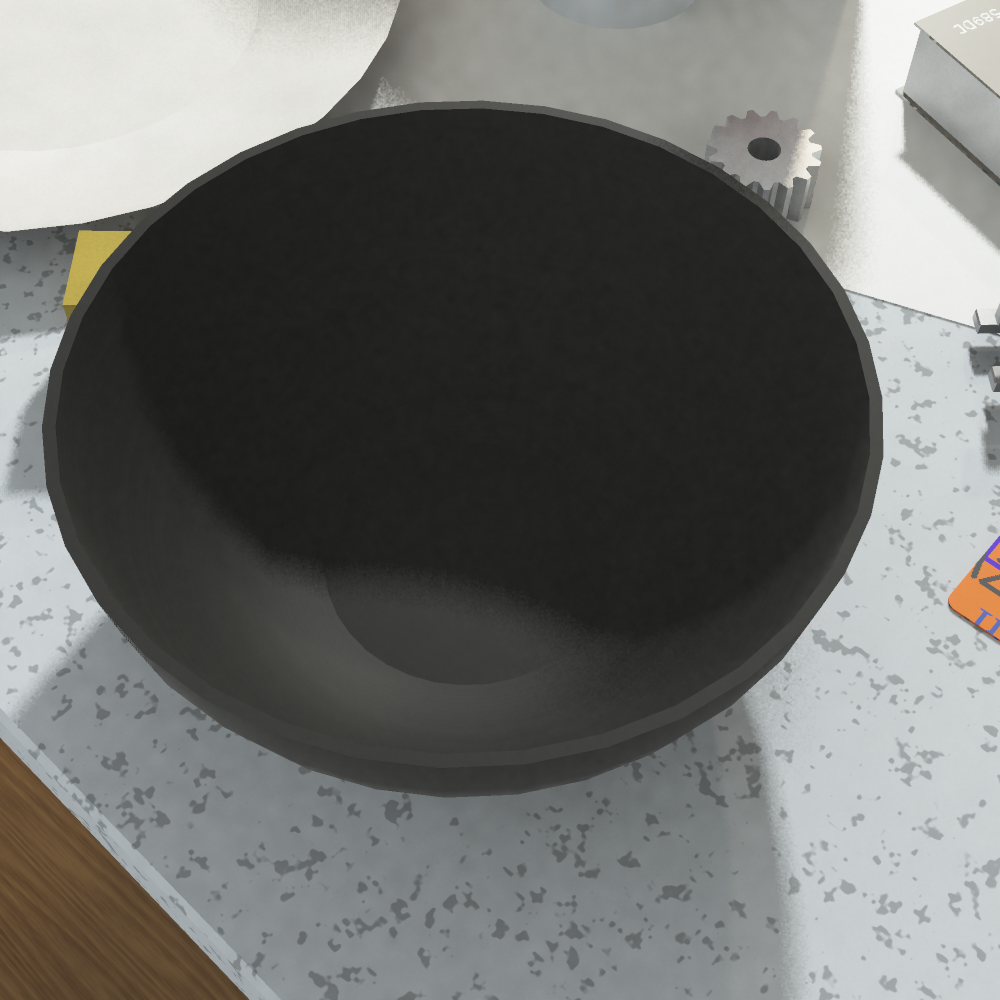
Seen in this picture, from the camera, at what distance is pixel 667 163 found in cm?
39.9

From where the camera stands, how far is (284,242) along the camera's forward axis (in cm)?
41.5

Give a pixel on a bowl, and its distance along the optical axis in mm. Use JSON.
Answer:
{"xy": [463, 444], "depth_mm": 435}

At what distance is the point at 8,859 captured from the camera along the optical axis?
1.252 m

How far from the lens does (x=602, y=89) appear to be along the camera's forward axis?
525 mm

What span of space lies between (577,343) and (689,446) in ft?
0.148

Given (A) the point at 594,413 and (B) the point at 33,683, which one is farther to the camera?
(A) the point at 594,413

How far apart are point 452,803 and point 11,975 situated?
0.946 metres

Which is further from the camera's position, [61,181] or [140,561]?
[61,181]

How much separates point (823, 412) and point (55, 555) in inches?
8.15

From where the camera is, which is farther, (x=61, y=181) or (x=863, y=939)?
(x=61, y=181)

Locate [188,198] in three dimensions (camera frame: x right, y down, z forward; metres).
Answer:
(-0.078, -0.076, 0.387)

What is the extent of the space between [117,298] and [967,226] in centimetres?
26.9

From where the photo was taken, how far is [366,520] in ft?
1.380

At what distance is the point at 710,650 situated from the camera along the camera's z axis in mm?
373

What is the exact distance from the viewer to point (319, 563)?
412 mm

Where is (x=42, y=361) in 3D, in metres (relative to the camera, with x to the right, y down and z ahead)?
(-0.135, -0.041, 0.456)

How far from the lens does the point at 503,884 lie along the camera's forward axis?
367mm
